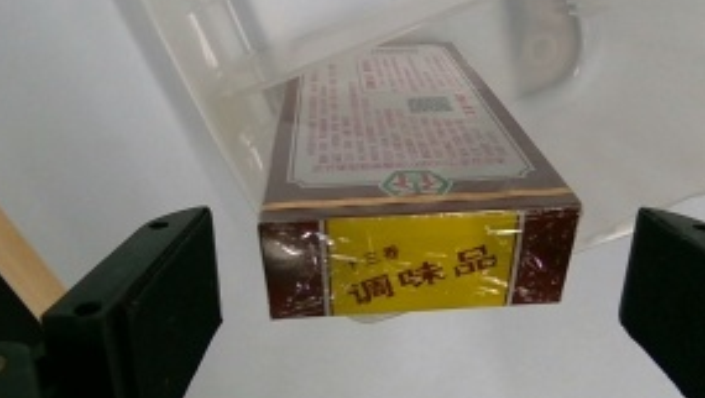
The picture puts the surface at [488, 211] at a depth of 0.097 m.
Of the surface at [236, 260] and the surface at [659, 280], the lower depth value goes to the surface at [659, 280].
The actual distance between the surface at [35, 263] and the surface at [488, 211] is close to 0.242 m.
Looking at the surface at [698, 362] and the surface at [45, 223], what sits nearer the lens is the surface at [698, 362].
